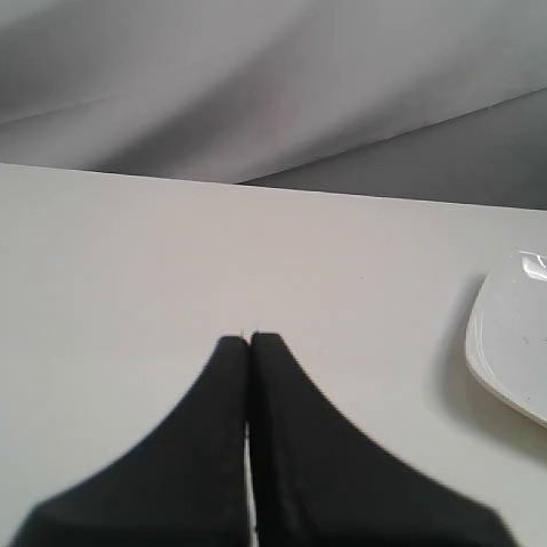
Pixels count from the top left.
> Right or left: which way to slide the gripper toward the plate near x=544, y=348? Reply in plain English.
Compared with the jaws, the plate near x=544, y=348 is off to the right.
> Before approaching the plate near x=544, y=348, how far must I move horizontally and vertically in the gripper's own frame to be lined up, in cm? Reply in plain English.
In gripper coordinates, pointing the fingers straight at the plate near x=544, y=348 calls for a shift of 23.7 centimetres right and 16.2 centimetres down.
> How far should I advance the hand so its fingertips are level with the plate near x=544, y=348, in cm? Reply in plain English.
Moving straight along its axis, the tool tip reaches the level of the plate near x=544, y=348 after 29.5 centimetres.
